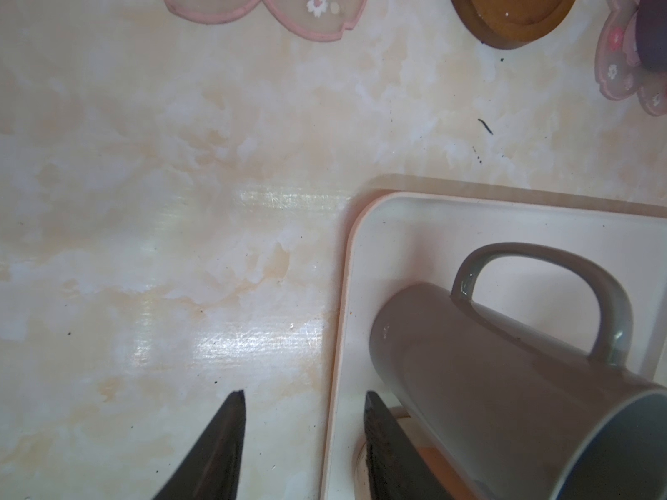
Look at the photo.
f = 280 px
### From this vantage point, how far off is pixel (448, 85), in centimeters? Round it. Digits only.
19

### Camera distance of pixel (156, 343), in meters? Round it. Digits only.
0.15

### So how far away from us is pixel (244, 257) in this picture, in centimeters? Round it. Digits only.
16

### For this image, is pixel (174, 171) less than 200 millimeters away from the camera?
yes

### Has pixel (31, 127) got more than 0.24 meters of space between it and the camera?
no

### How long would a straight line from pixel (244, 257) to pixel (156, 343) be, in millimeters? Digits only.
67

